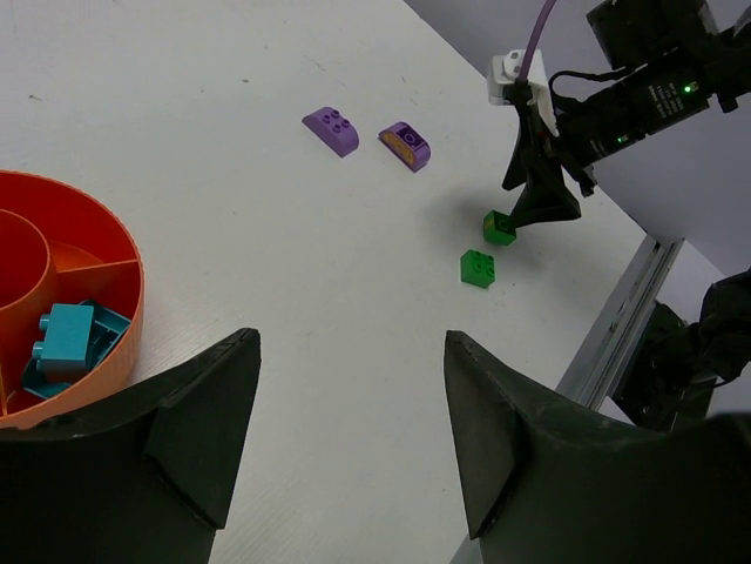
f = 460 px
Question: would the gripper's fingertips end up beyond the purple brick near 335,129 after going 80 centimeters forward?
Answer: yes

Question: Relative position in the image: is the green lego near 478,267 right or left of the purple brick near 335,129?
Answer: right

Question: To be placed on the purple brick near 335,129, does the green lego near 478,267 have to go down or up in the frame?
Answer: up

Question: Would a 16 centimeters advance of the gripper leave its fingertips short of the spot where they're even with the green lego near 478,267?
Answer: yes

